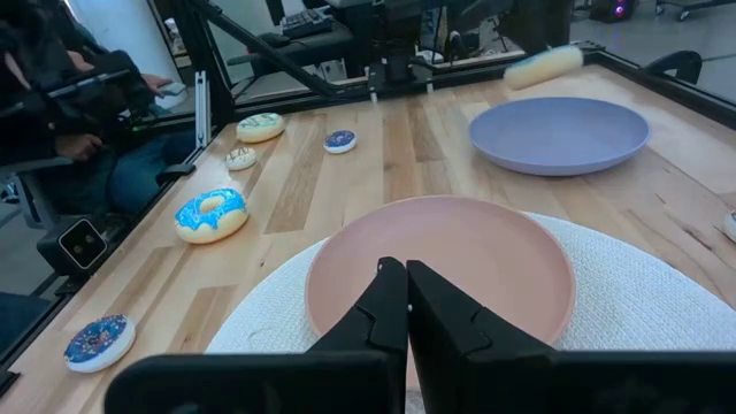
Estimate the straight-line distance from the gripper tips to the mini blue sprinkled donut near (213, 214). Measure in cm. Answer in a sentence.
The separation between the fingertips and the mini blue sprinkled donut near (213, 214) measures 35 cm.
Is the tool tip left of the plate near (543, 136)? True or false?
True
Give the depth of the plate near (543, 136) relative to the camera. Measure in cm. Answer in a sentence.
From where the picture was taken, the plate near (543, 136) is about 47 cm away.
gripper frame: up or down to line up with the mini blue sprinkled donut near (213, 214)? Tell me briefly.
Go down.
